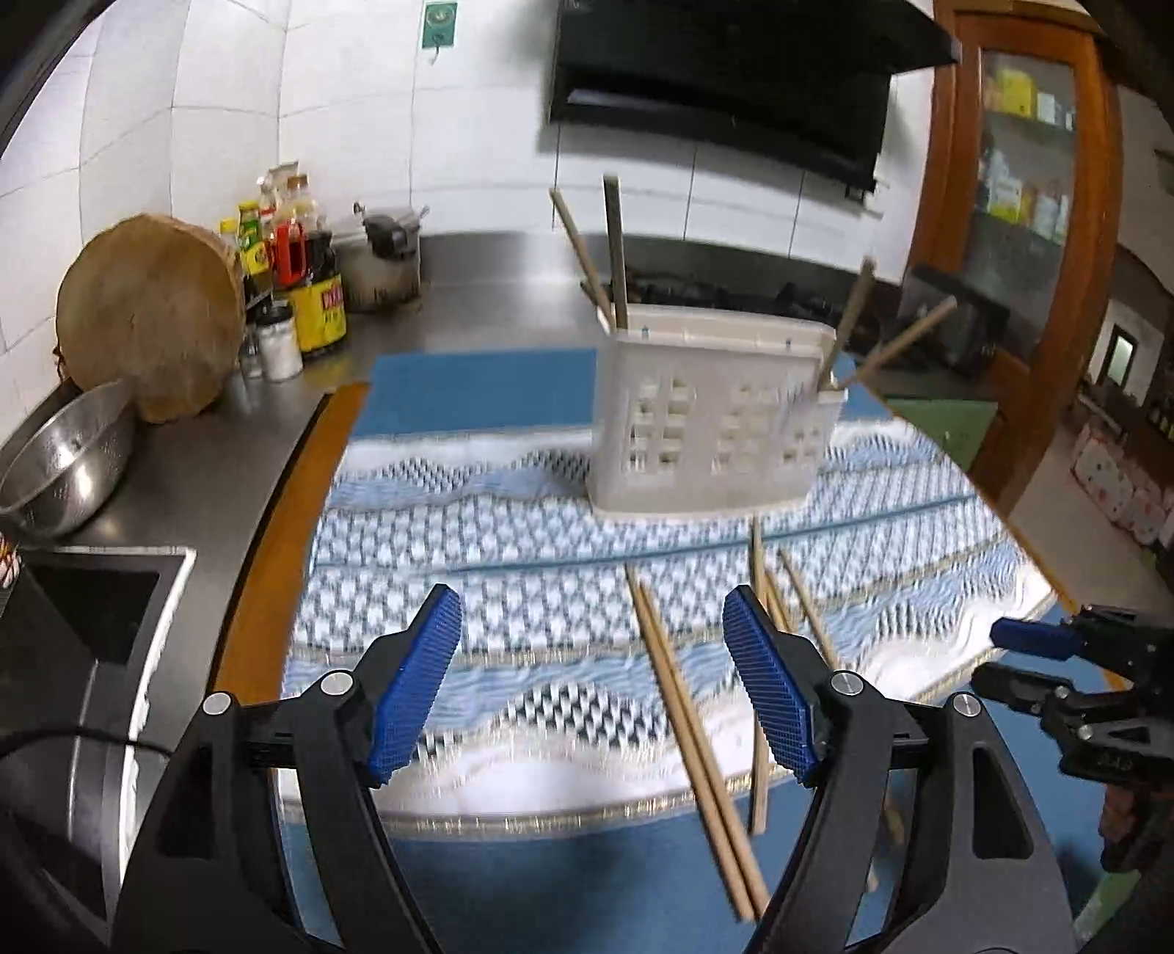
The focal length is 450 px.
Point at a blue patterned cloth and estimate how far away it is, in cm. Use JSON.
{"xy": [478, 529], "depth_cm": 31.4}
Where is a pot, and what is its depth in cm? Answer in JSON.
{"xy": [386, 254], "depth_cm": 64.3}
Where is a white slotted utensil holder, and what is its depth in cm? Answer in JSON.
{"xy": [712, 426], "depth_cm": 29.4}
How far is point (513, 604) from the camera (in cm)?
26.9
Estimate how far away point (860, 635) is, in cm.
26.2
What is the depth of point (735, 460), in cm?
31.5
